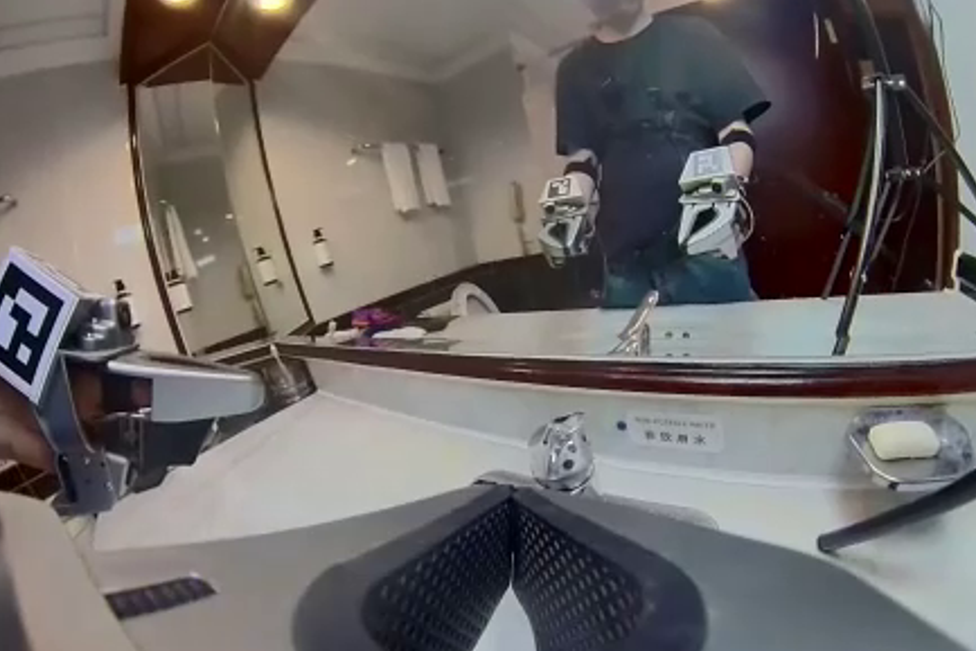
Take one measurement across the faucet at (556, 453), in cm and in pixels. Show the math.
Actual size ≈ 5.2 cm
Endpoints: (531, 456), (592, 451)
Size in pixels = √((592 − 531)² + (456 − 451)²) = 61 px
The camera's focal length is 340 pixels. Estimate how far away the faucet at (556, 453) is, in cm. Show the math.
Distance = focal length × actual size ÷ size in pixels = 340 × 5.2 ÷ 61 = 29.0 cm
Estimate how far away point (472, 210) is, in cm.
207.1
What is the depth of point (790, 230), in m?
0.969
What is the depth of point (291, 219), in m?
1.266
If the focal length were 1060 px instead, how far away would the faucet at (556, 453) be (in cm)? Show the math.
Distance = focal length × actual size ÷ size in pixels = 1060 × 5.2 ÷ 61 = 90.4 cm
